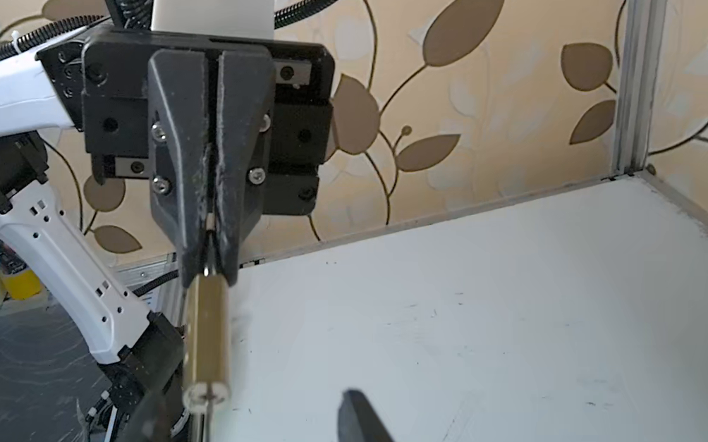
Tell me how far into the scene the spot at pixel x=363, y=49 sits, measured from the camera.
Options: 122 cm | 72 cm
72 cm
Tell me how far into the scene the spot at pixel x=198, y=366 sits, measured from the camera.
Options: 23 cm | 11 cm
11 cm
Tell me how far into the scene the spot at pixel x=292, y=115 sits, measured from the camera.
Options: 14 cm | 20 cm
20 cm
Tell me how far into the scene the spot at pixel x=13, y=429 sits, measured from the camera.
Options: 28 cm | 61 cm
61 cm
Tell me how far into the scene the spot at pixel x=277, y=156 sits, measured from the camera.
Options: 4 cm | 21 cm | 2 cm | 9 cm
21 cm
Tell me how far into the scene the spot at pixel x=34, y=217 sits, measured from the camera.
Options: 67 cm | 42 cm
42 cm
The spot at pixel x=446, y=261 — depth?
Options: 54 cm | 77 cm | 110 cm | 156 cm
77 cm
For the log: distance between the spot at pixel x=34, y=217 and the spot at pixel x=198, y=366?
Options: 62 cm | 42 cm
42 cm
